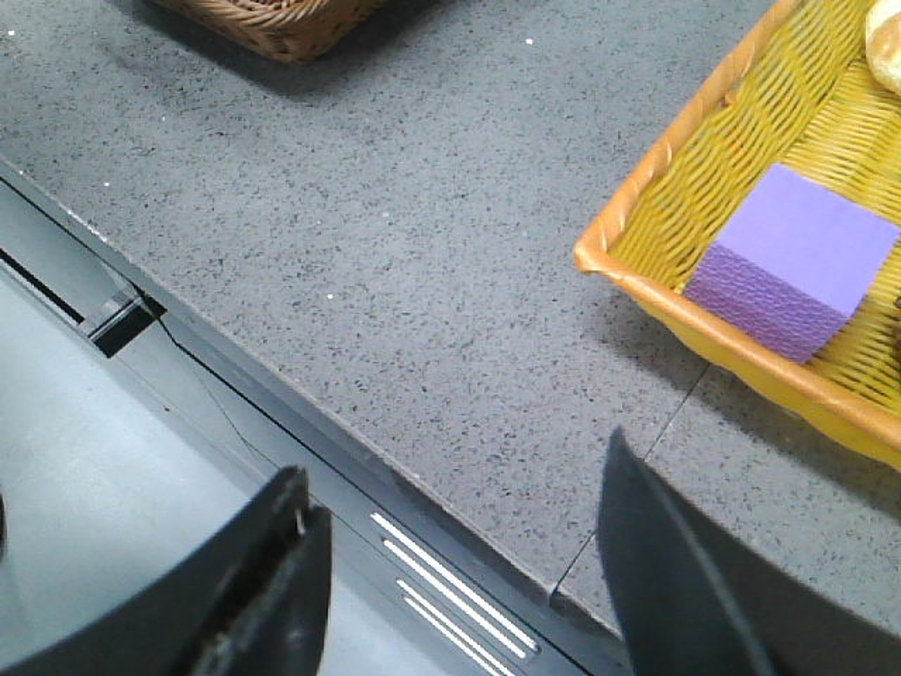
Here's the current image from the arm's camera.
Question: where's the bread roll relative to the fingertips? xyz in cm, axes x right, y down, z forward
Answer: 25.1, -18.2, 28.9

